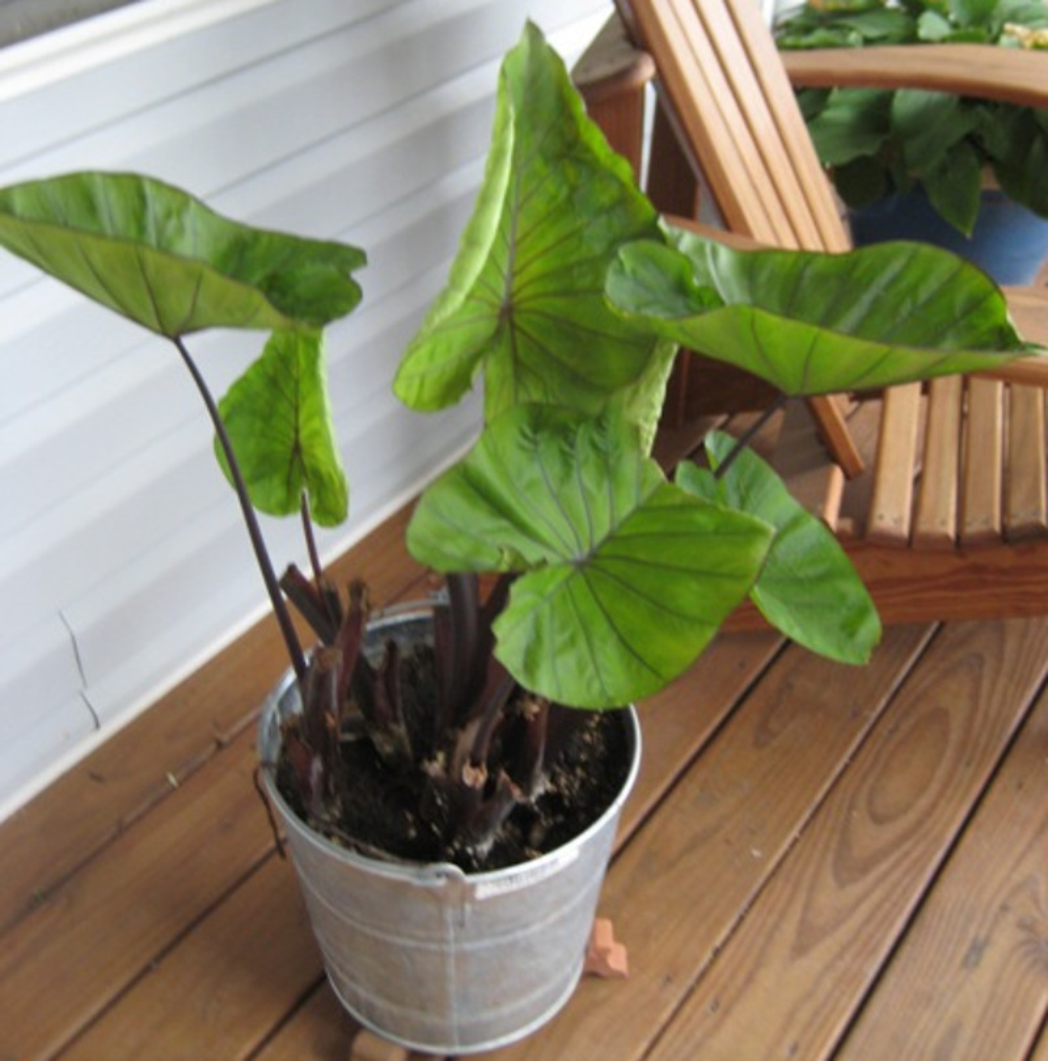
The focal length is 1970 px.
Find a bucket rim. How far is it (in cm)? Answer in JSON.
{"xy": [434, 869], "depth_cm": 145.9}
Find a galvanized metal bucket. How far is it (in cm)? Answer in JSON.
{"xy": [447, 922], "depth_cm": 151.4}
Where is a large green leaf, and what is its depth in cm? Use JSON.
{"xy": [820, 309], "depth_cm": 136.1}
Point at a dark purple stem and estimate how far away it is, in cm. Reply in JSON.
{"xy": [248, 519], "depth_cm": 148.2}
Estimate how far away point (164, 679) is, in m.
2.041
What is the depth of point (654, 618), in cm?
130.0
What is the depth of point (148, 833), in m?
1.887
